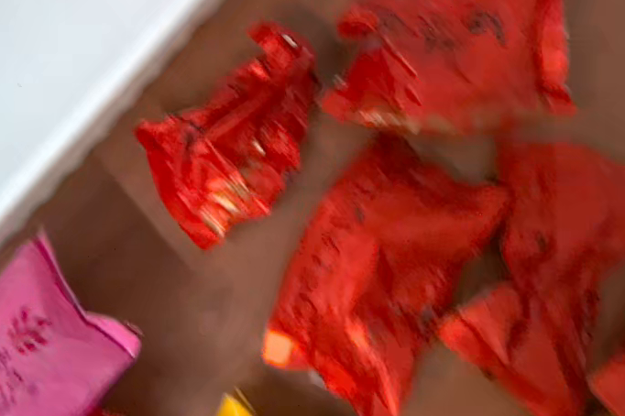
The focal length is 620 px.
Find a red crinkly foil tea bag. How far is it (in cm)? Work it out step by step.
Location: (402, 224)
Edge pixels: (322, 379), (434, 166)
Size in pixels = sqrt((434 - 322)**2 + (379 - 166)**2) = 241 px
Actual size ~ 8.3 cm
Depth = focal length * actual size / size in pixels = 620 * 8.3 / 241 = 21.4 cm
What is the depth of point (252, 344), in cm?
23.5
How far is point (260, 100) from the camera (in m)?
0.227
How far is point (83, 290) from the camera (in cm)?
24.0
